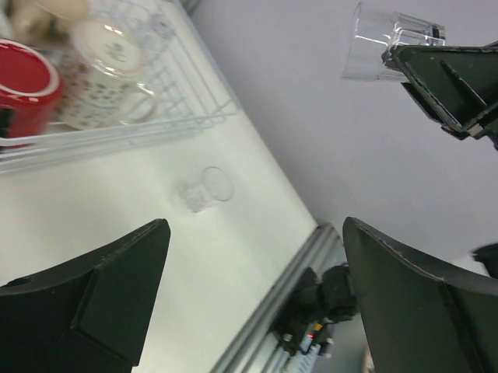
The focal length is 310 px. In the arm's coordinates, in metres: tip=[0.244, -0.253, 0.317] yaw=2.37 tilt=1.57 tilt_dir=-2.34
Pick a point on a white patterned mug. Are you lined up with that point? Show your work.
White patterned mug: at (103, 66)
Where the gripper would land if lowered straight down: (72, 337)
Gap right in the image ≈ -0.101 m, ignoring height (the point only appears right of the landing spot because of the viewpoint)
Gap up in the image ≈ 0.242 m
Image right, in the arm's axes = (cos(yaw), sin(yaw)) = (cos(2.37), sin(2.37)) = (-0.717, 0.697)
Image up, in the arm's axes = (-sin(yaw), cos(yaw)) = (-0.697, -0.717)
Move = gap right * image right + gap up * image up = -0.101 * (-0.717, 0.697) + 0.242 * (-0.697, -0.717) = (-0.096, -0.244) m
Goal = tip + move = (0.244, -0.253) + (-0.096, -0.244) = (0.148, -0.497) m
Length of the move = sqrt((-0.096)^2 + (-0.244)^2) = 0.262 m
Lined up (within 0.02 m)? 0.262 >= 0.02, so no
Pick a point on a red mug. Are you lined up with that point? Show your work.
Red mug: at (29, 79)
Where the gripper would land if lowered straight down: (72, 337)
Gap right in the image ≈ -0.151 m
Gap up in the image ≈ 0.198 m
Image right, in the arm's axes = (cos(yaw), sin(yaw)) = (cos(2.37), sin(2.37)) = (-0.717, 0.697)
Image up, in the arm's axes = (-sin(yaw), cos(yaw)) = (-0.697, -0.717)
Move = gap right * image right + gap up * image up = -0.151 * (-0.717, 0.697) + 0.198 * (-0.697, -0.717) = (-0.030, -0.247) m
Goal = tip + move = (0.244, -0.253) + (-0.030, -0.247) = (0.214, -0.500) m
Length of the move = sqrt((-0.030)^2 + (-0.247)^2) = 0.249 m
Lined up (within 0.02 m)? 0.249 >= 0.02, so no
